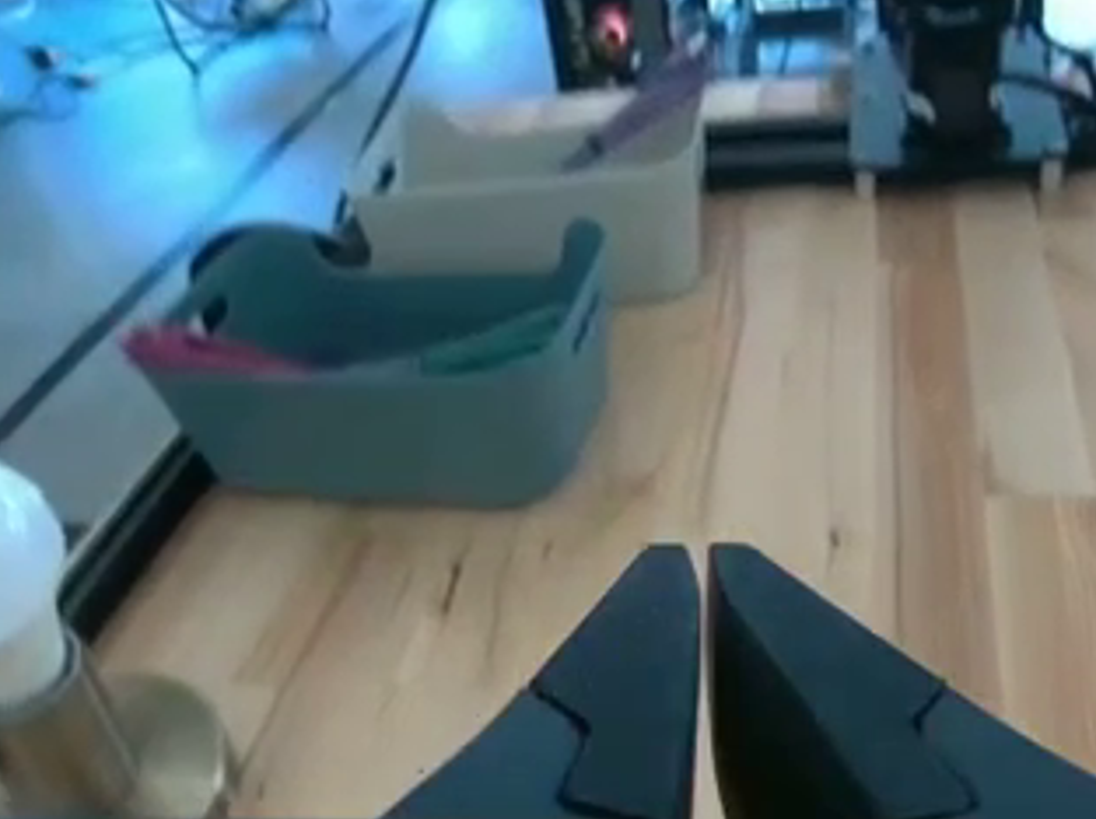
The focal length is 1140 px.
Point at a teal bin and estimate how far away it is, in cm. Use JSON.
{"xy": [439, 411], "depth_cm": 47.0}
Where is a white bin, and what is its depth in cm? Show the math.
Pixel: (470, 201)
Opposite edges: (352, 208), (698, 200)
Apparent size = √((698 - 352)² + (208 - 200)²) = 346 px
Actual size ≈ 18.4 cm
Distance = focal length · actual size / apparent size = 1140 · 18.4 / 346 = 60.6 cm
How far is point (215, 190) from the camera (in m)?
3.125
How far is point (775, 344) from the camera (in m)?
0.585
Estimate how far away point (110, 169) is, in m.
3.391
